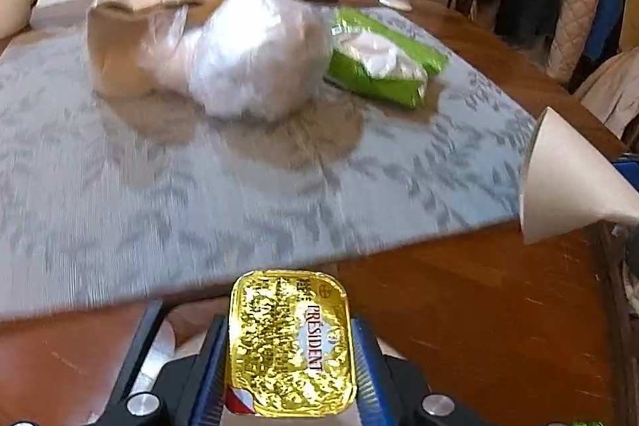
(1) If the two were slid sideways, each keeping its distance from the camera, until they overlapped in the picture, which of the green wrapper or the gold foil butter packet @ column 288, row 342 would be partly hidden?
Solution: the green wrapper
(2) Is the claim 'the gold foil butter packet @ column 288, row 342 is nearer the camera than the green wrapper' true?
Solution: yes
(3) Going by the picture, should the grey placemat @ column 133, row 203 be shifted left or right to make it more off-centre?
Solution: left
